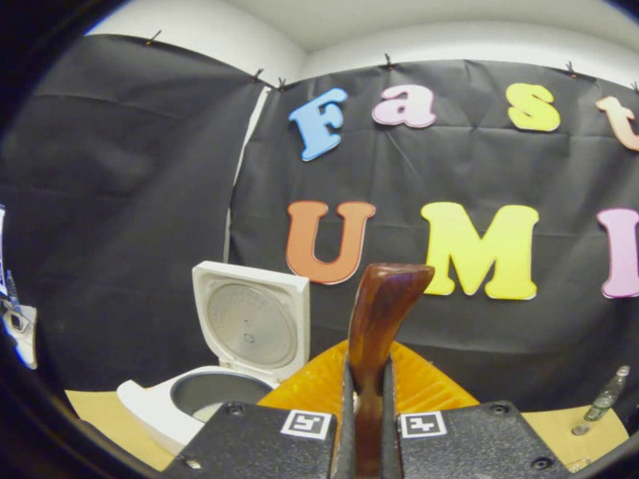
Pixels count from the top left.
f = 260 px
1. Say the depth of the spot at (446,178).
~68.3 centimeters
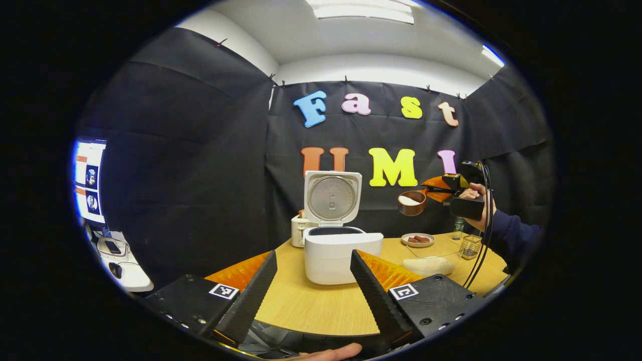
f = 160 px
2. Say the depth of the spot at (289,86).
~107.9 centimeters
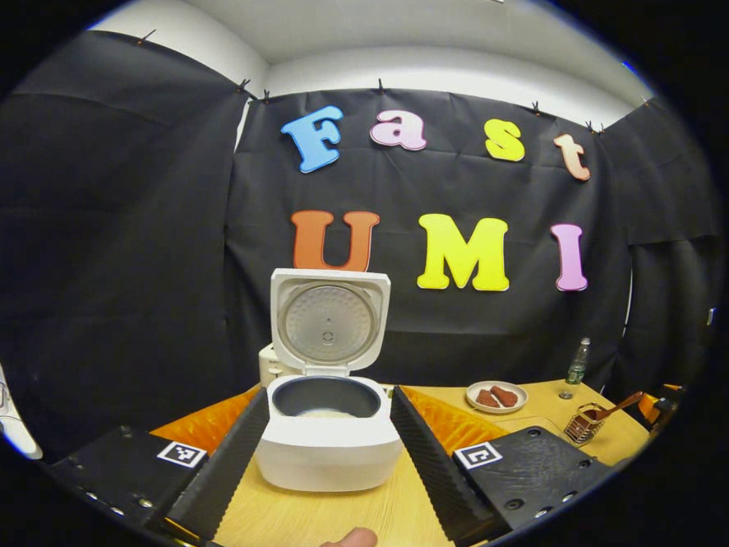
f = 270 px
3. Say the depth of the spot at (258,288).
~86.3 centimeters
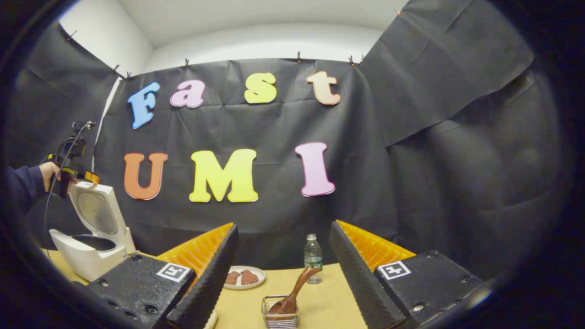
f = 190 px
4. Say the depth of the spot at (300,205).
~85.4 centimeters
